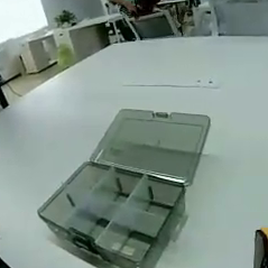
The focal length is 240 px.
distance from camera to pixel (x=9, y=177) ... 443 mm
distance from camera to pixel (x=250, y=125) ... 423 mm
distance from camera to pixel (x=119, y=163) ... 359 mm
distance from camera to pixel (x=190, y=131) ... 353 mm
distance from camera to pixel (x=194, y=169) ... 302 mm
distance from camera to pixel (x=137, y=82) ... 738 mm
